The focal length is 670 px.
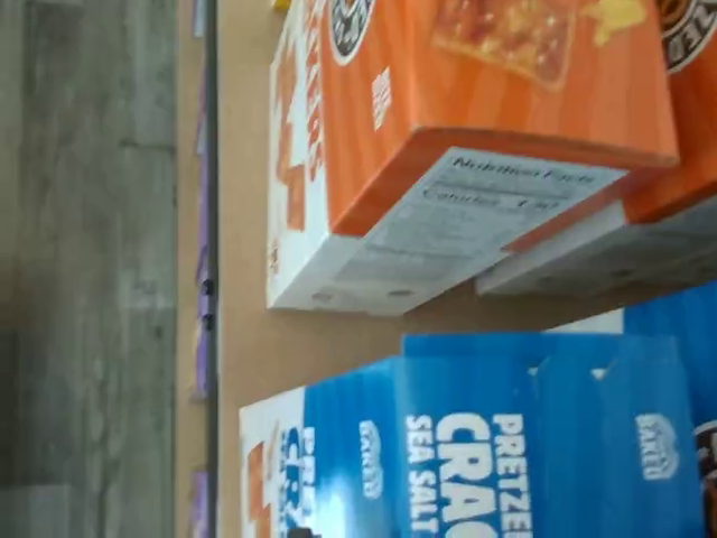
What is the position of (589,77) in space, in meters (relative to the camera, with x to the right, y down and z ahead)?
(0.053, -0.049, 0.163)

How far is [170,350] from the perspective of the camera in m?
1.017

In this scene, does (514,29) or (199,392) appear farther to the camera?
(199,392)

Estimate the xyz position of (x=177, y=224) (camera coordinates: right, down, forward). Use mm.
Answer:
(-284, -84, 1008)

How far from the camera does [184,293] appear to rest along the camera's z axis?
3.215 feet

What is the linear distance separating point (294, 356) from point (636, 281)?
189mm

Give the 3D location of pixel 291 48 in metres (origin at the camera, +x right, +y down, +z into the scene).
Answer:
(-0.033, -0.102, 0.297)

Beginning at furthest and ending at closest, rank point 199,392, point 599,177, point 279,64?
point 199,392 > point 279,64 > point 599,177

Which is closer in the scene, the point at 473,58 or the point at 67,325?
the point at 473,58

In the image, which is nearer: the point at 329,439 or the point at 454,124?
the point at 454,124

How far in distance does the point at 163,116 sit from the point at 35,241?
0.282m

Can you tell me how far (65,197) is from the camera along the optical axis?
102.7 cm

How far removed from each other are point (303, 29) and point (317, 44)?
35mm

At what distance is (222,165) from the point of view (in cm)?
35.5

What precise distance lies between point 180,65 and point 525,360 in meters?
1.056

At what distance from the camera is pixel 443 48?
15.5 cm

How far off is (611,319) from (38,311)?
3.010 ft

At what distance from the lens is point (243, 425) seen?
0.313m

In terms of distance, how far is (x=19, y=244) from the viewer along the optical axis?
0.991 meters

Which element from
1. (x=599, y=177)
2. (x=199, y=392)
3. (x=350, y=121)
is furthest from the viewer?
(x=199, y=392)

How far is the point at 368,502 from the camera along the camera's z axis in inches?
5.74

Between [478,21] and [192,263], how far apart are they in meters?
0.882

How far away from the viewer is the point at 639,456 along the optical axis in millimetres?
141
